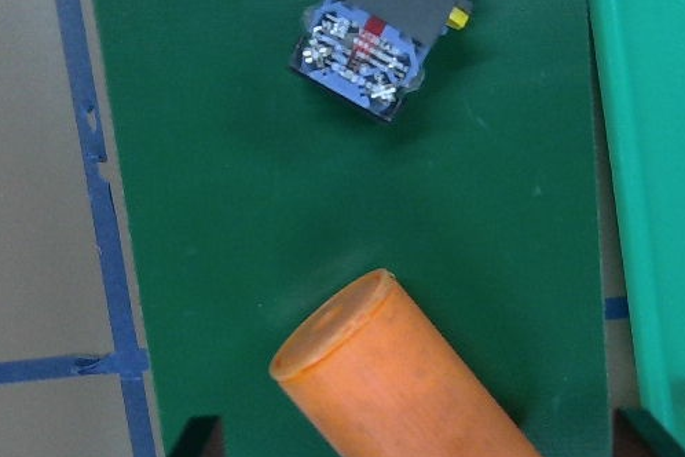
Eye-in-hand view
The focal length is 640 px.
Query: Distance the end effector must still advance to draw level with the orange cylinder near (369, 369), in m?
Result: 0.012m
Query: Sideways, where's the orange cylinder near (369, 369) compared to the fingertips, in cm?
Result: Left by 1.1cm
